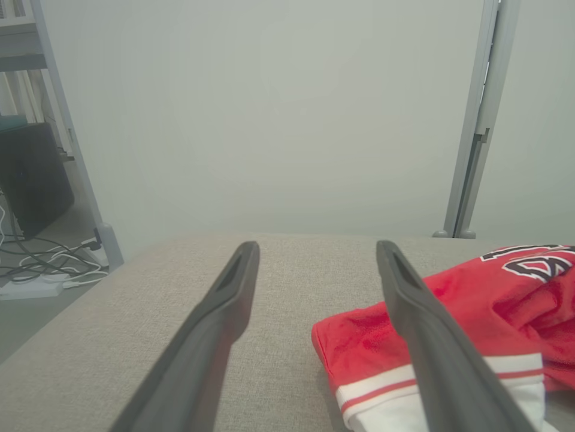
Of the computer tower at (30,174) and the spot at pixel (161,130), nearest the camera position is the spot at pixel (161,130).
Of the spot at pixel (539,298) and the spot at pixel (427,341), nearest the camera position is the spot at pixel (427,341).
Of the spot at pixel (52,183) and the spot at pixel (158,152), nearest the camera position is the spot at pixel (158,152).
